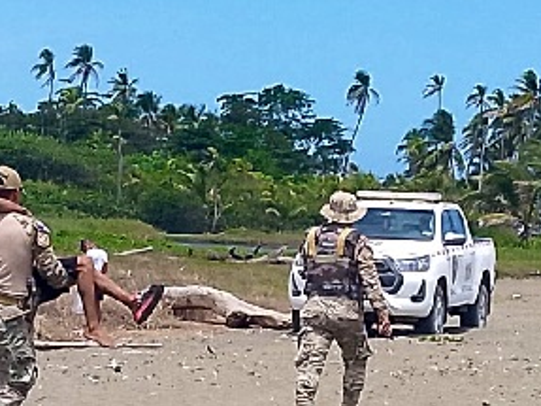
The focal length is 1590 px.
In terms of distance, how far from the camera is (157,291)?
47.8 feet

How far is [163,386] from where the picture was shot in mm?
13407

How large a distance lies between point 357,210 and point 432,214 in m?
9.40

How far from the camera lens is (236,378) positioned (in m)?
14.0

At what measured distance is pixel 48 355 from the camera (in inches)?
632

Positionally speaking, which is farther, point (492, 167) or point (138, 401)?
point (492, 167)

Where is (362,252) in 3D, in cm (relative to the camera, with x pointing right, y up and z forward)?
(62, -33, 1073)

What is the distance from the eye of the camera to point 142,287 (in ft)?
77.7

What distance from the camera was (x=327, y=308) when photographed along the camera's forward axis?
1066cm

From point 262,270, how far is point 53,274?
25483 millimetres

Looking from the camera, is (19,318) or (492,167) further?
(492,167)

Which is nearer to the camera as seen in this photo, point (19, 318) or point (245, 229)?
point (19, 318)

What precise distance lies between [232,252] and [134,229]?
2603 cm

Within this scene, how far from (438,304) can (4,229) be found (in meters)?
11.3

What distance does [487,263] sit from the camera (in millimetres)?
22627

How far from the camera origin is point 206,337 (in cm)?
1946

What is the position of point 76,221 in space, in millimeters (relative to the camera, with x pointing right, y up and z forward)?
(-8163, -793, 66748)

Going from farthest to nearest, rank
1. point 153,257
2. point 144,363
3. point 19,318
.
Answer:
point 153,257 → point 144,363 → point 19,318

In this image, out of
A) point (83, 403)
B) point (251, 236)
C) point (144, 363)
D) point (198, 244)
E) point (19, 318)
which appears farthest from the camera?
point (251, 236)

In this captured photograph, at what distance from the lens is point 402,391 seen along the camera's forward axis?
42.6ft

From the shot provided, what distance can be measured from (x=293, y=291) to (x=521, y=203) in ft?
146

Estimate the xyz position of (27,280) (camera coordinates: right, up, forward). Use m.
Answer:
(-1.38, -0.44, 9.01)

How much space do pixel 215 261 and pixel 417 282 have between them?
18.1 m
